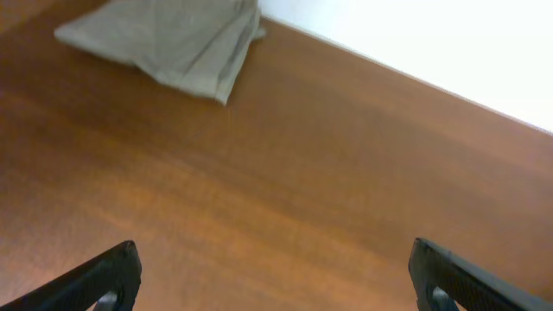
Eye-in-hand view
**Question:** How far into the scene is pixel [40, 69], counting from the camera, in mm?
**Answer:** About 433 mm.

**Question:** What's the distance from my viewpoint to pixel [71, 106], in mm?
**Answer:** About 408 mm.

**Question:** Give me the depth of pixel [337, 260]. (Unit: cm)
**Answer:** About 36 cm.

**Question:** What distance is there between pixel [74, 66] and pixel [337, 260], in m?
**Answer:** About 0.50 m.

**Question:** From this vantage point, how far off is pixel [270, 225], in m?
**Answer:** About 0.37 m.

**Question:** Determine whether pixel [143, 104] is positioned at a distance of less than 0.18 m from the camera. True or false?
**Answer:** False.

